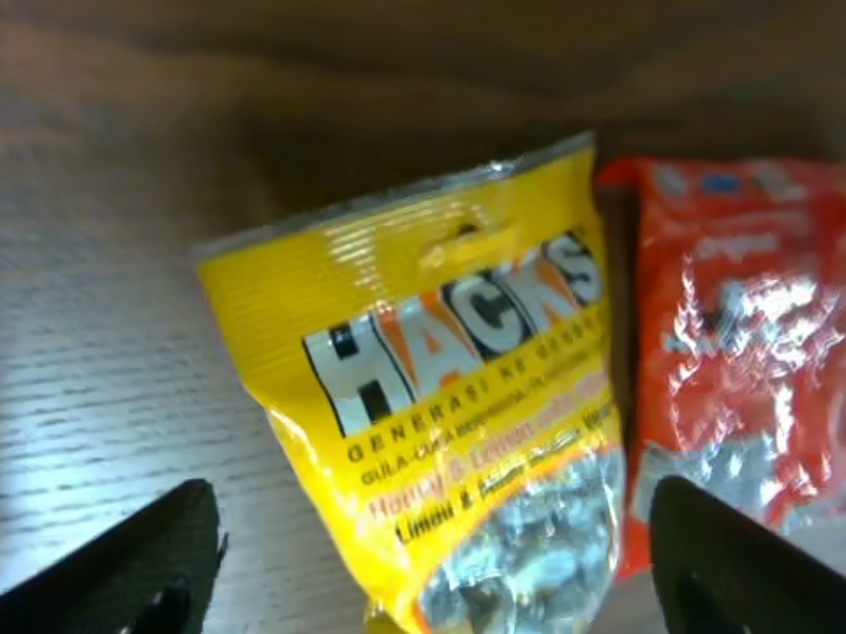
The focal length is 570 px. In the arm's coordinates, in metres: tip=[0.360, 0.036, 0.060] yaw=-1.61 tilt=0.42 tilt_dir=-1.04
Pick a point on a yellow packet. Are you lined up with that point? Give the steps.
Yellow packet: pixel (409, 307)
Going straight down, the gripper lands at: (380, 453)
Offset right in the image ≈ 0.011 m
Offset up in the image ≈ 0.028 m
Image right, in the arm's axes = (cos(yaw), sin(yaw)) = (cos(-1.61), sin(-1.61)) = (-0.039, -0.999)
Image up, in the arm's axes = (-sin(yaw), cos(yaw)) = (0.999, -0.039)
Move = offset right × image right + offset up × image up = 0.011 × (-0.039, -0.999) + 0.028 × (0.999, -0.039) = (0.028, -0.012) m
Target = tip + move = (0.360, 0.036) + (0.028, -0.012) = (0.388, 0.024) m
Distance to move = √(0.028² + (-0.012)²) = 0.030 m
Lined up (within 0.02 m)? 0.030 ≥ 0.02, so no
